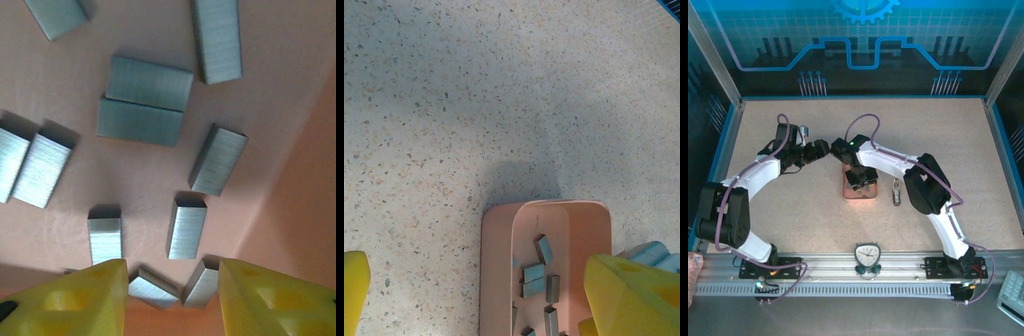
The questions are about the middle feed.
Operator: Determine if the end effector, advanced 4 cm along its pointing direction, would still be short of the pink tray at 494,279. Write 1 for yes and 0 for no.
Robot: 1
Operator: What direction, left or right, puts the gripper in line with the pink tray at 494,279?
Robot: right
